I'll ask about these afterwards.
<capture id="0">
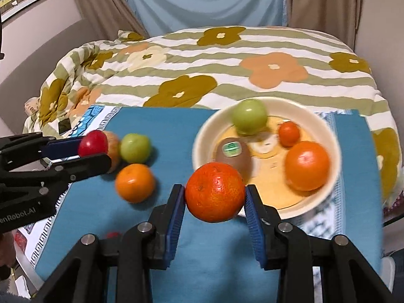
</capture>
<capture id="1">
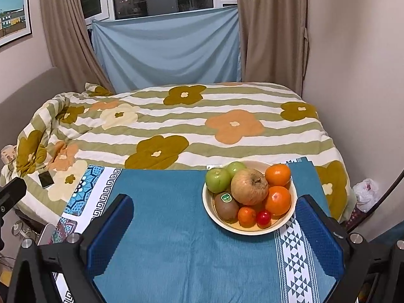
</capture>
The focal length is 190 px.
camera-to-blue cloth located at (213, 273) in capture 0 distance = 18.7 centimetres
